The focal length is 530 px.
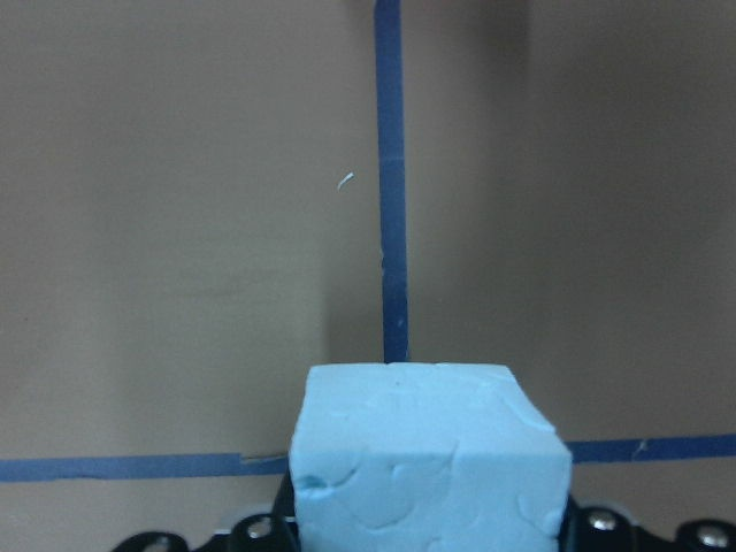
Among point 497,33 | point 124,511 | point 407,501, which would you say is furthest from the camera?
point 124,511

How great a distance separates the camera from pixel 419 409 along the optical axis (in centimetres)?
13.0

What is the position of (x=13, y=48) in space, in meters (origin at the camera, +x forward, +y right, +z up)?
(0.193, -0.130, 0.084)

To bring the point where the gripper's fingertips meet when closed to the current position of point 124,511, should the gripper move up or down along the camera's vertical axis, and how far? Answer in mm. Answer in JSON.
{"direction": "down", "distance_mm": 38}

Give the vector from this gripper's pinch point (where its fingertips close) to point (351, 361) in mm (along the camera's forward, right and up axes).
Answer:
(50, -20, 24)

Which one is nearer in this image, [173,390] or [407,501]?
[407,501]

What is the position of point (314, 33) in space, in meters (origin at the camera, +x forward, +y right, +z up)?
(0.194, -0.021, 0.089)

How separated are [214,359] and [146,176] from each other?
7.4 centimetres

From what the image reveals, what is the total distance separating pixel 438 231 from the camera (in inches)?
8.05

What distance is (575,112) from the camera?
0.653ft

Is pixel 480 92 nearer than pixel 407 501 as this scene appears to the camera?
No

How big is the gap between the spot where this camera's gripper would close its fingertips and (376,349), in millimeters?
59

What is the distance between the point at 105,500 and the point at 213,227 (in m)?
0.121

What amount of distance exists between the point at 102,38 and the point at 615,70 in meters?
0.188

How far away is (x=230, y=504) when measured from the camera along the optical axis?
8.58 inches

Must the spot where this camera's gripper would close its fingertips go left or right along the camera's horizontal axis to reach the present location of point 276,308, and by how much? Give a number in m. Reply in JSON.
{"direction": "left", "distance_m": 0.049}

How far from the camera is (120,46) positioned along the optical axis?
19.3 cm

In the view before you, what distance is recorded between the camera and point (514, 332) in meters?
0.210

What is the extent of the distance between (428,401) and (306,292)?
8.6cm

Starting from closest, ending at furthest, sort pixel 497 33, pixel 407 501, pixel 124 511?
pixel 407 501 < pixel 497 33 < pixel 124 511

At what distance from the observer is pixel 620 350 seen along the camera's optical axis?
0.212 m

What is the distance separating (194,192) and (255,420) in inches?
3.63

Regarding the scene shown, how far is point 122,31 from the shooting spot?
19.3 centimetres

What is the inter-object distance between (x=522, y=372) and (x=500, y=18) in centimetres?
13.4

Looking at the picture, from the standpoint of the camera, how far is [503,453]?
0.111m

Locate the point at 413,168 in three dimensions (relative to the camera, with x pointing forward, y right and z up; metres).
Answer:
(0.201, 0.016, 0.041)
